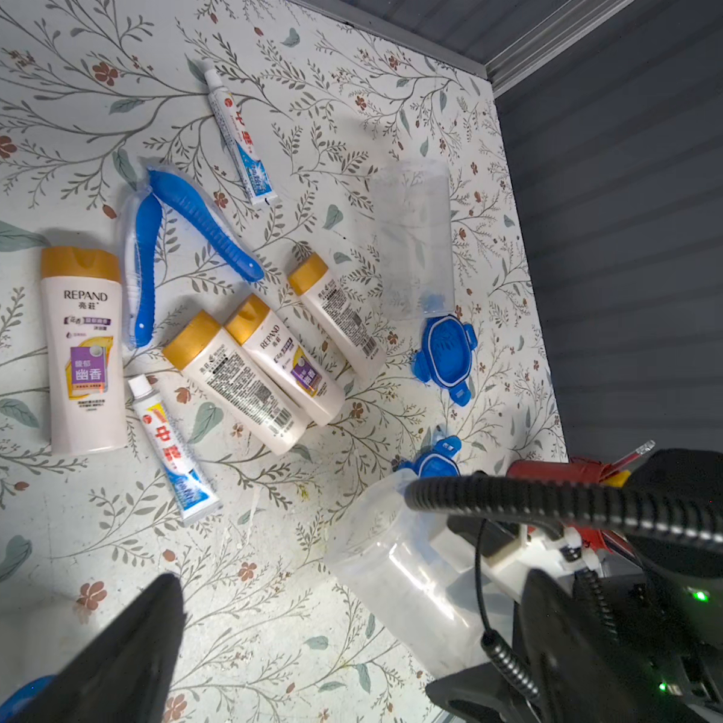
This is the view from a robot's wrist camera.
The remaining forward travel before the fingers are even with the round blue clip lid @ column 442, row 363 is 14.4 in.
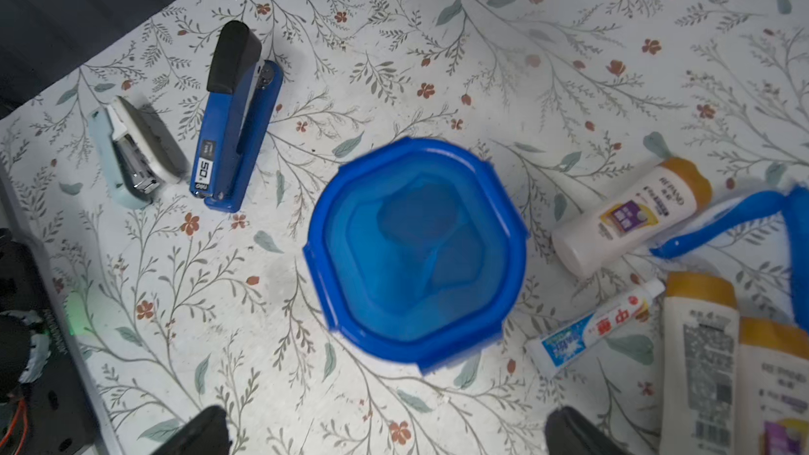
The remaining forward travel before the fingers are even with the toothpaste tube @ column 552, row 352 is 4.6 in.
